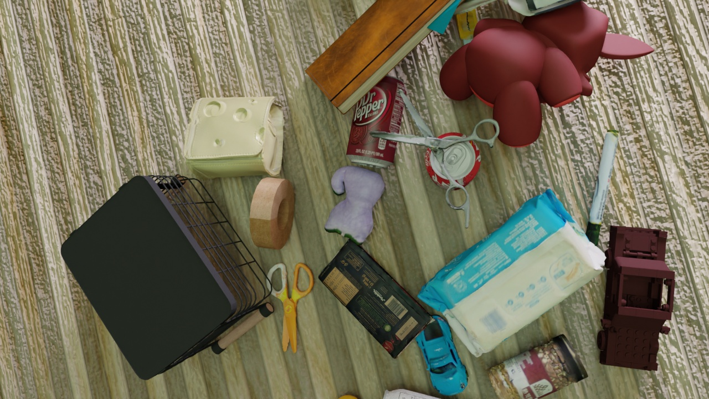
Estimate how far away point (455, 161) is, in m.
0.592
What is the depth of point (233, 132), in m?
0.653
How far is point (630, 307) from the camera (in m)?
0.568
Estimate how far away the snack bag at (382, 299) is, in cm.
67.1
